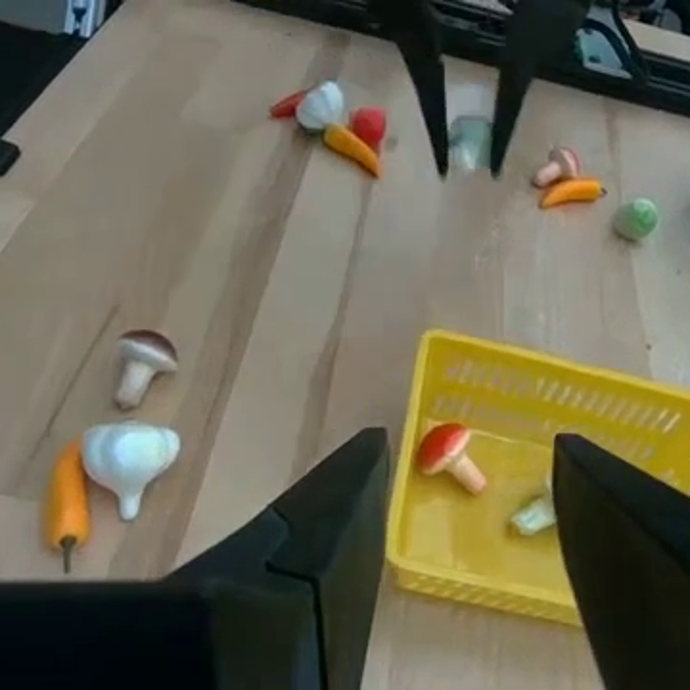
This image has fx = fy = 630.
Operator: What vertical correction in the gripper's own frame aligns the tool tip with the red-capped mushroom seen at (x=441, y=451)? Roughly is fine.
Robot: Shift 9 cm down.
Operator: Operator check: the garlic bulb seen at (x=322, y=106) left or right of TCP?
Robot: That's left.
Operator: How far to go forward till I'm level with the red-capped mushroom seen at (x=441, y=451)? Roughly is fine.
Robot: Close to 15 cm.
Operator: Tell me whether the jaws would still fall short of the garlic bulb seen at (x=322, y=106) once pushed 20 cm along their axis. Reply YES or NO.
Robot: YES.
